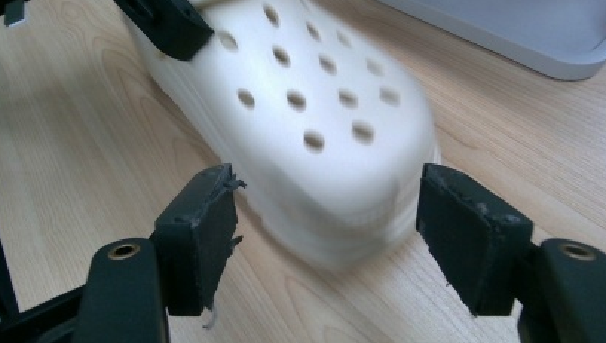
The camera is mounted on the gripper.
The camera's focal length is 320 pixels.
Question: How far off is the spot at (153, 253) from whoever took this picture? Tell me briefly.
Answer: The distance between the lens and the spot at (153, 253) is 65 mm.

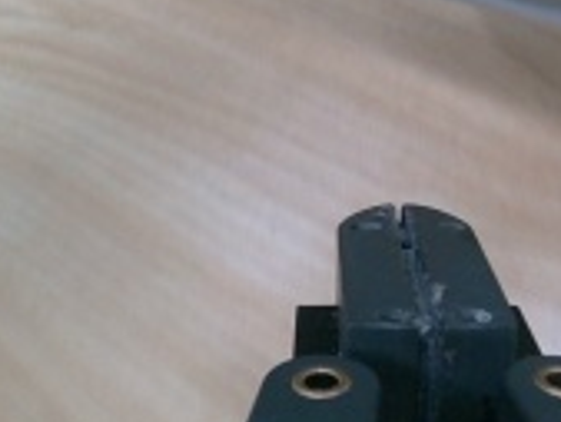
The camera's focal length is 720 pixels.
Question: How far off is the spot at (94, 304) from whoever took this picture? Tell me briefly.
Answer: The distance between the lens and the spot at (94, 304) is 211 mm.

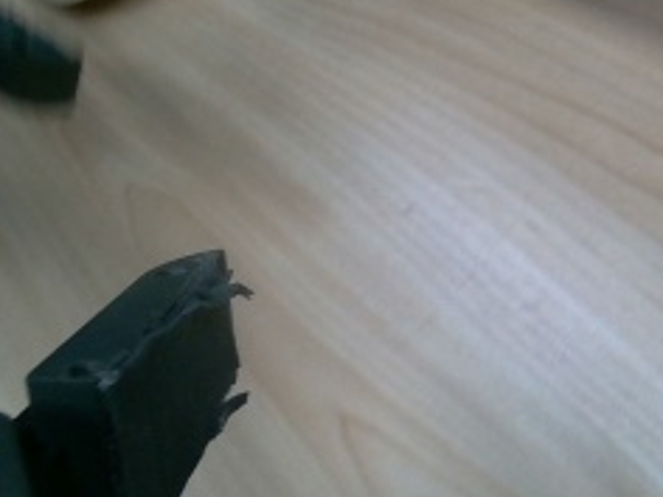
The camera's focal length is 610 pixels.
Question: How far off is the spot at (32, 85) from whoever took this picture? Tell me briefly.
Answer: The distance between the lens and the spot at (32, 85) is 155 mm.

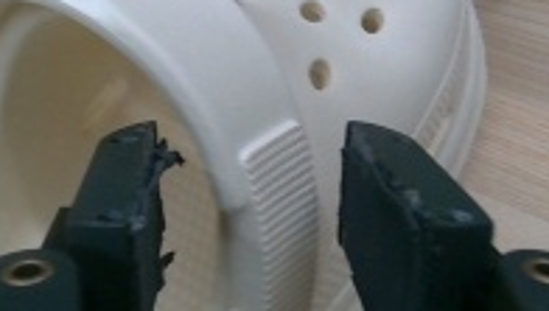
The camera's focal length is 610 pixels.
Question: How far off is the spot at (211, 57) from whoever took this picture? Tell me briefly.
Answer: The distance between the lens and the spot at (211, 57) is 94 mm.

